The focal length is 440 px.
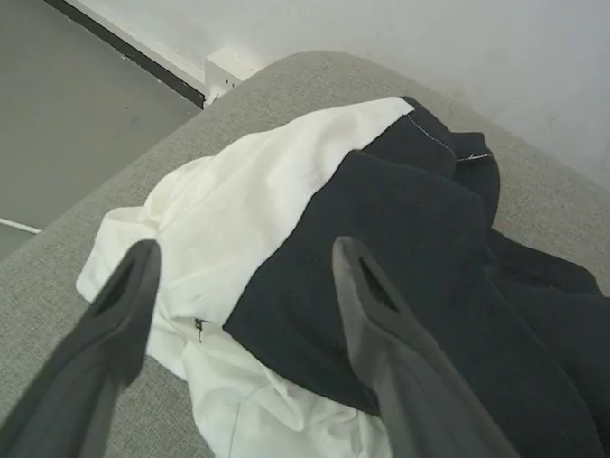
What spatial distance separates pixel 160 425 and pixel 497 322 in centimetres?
17.2

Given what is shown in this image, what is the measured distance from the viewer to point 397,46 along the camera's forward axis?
1.802 feet

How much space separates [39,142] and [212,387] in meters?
0.747

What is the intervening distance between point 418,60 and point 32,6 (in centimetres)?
104.8

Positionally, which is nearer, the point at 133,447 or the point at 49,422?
the point at 49,422

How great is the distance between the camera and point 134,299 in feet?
0.276

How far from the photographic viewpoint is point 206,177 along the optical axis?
25.7cm

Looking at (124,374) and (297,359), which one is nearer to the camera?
(124,374)

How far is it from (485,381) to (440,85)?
43.3 centimetres

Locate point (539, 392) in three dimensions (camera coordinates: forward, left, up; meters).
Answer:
(0.191, -0.093, -0.065)

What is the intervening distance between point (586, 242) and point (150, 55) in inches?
35.33

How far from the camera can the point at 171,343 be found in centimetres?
24.3

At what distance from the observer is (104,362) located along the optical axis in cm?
7.3

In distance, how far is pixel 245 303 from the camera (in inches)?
8.09

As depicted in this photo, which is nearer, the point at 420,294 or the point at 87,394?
the point at 87,394

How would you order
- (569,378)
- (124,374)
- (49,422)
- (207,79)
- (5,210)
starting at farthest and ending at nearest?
(207,79)
(5,210)
(569,378)
(124,374)
(49,422)

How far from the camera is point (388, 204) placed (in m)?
0.248

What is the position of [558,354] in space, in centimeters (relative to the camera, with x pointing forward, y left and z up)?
(21.2, -11.1, -5.5)

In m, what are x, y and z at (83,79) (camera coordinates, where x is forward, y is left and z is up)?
(0.917, 0.484, 0.325)

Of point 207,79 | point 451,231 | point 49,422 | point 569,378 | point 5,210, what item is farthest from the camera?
point 207,79

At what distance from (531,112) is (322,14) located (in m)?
0.287

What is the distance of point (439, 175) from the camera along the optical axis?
0.262 metres

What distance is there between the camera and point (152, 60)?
94.0 cm
